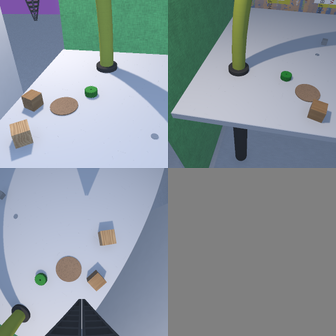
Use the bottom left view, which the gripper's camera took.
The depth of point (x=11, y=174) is 15.5 inches.
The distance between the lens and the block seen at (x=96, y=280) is 15.3 inches.
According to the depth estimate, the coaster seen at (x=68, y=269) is 16.8 inches from the camera.
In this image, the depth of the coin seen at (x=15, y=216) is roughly 16.0 inches.
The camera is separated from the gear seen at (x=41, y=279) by 16.0 inches.
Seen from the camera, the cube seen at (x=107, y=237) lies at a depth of 15.0 inches.
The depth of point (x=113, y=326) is 29.8 inches.
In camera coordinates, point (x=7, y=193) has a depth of 15.7 inches.
